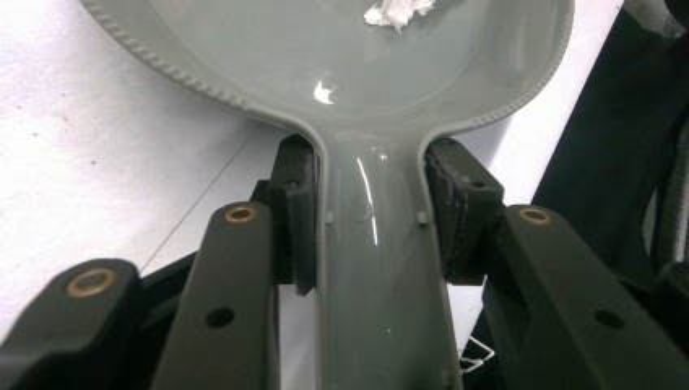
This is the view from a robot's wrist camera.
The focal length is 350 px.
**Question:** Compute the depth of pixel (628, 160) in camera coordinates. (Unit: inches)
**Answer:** 9.4 inches

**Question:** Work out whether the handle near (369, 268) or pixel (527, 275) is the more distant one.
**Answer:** the handle near (369, 268)

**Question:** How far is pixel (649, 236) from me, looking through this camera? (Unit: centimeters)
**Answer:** 23.5 centimeters

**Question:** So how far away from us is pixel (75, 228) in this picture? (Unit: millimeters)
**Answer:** 103 millimeters

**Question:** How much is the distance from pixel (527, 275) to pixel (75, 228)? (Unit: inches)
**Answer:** 4.7 inches

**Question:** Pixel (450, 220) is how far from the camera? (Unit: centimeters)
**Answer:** 8.3 centimeters

